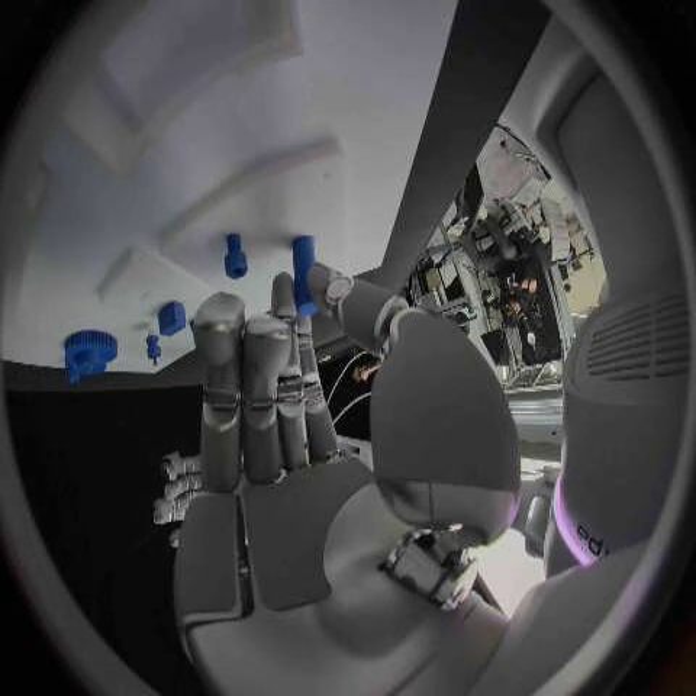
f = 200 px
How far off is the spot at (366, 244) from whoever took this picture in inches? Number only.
6.9
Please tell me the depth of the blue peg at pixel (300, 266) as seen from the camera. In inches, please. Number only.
4.7
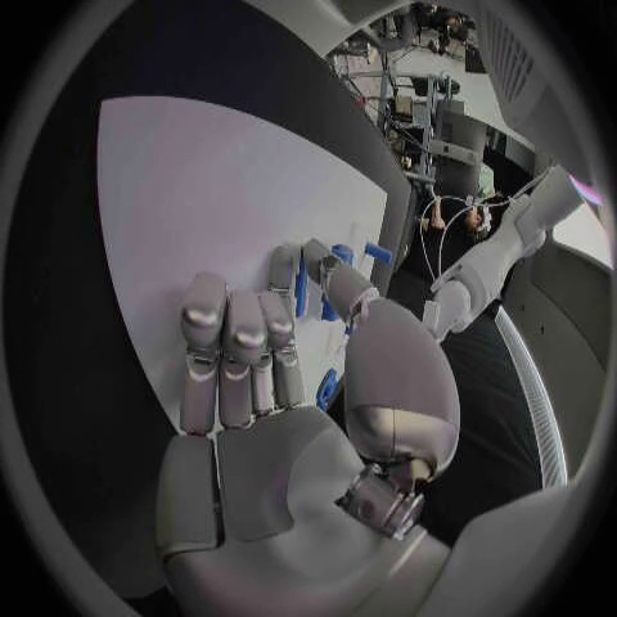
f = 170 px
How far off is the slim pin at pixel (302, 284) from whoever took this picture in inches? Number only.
5.7
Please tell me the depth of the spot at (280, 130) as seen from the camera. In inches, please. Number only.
3.6
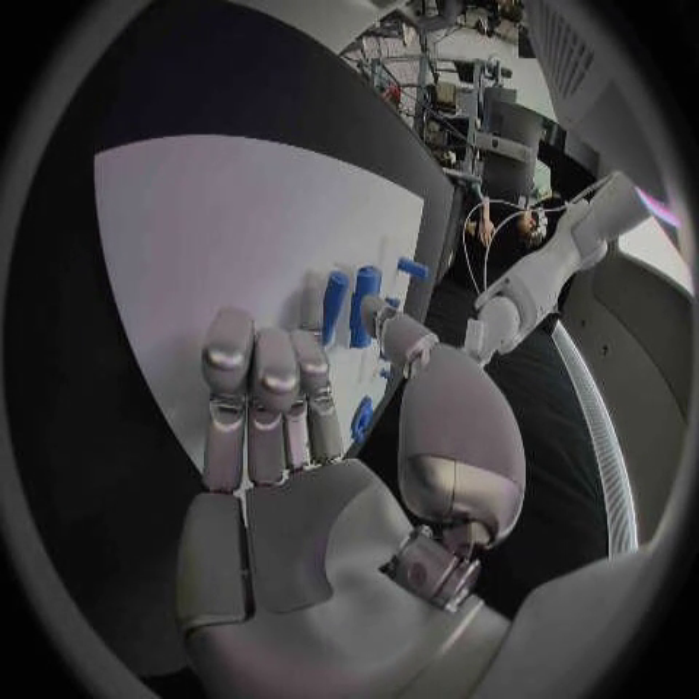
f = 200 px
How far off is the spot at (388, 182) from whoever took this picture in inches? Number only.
7.1
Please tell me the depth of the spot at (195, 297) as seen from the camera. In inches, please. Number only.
3.1
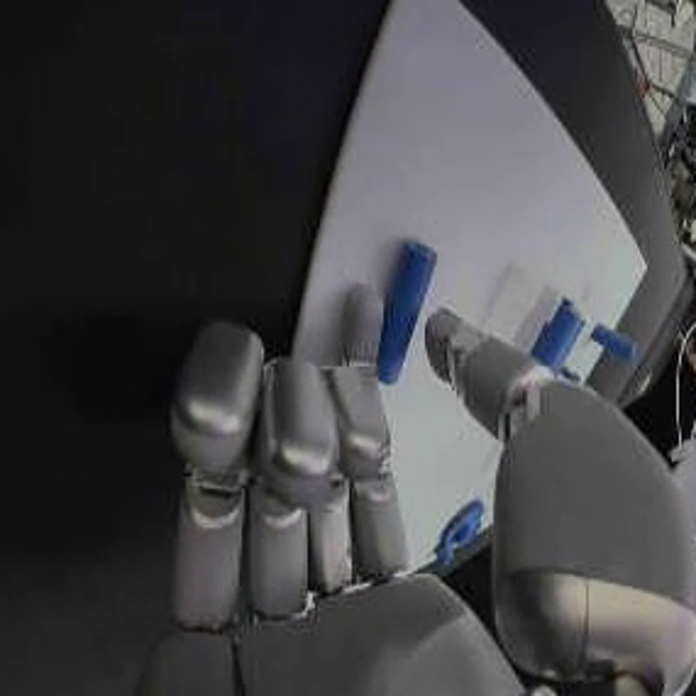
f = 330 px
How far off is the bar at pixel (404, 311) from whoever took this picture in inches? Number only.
5.3
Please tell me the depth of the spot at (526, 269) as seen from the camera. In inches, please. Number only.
6.8
